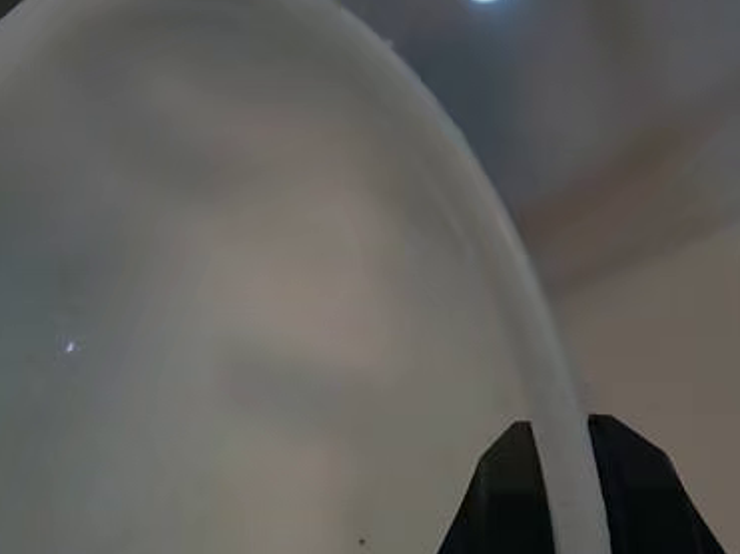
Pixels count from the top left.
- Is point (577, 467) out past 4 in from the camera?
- No.
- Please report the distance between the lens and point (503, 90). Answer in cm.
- About 87.8 cm.
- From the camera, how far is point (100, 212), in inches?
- About 5.6 in.
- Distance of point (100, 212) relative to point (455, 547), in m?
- About 0.092 m.
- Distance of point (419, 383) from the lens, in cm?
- About 10.9 cm.
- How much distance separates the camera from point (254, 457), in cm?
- About 13.5 cm.
